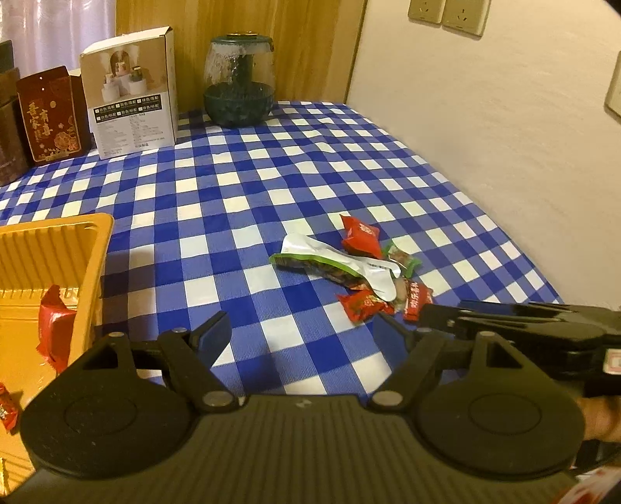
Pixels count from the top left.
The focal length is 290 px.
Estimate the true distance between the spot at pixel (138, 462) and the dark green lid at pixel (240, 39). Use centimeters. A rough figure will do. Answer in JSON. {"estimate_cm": 49}
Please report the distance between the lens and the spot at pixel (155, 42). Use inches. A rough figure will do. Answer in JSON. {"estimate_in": 11}
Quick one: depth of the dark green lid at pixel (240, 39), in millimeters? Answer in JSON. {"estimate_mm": 363}
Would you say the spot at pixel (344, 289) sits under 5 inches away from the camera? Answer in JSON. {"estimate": false}
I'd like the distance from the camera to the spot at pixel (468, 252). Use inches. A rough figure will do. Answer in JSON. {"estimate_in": 12}
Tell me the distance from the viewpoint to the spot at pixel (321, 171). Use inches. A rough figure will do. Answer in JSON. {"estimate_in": 16}
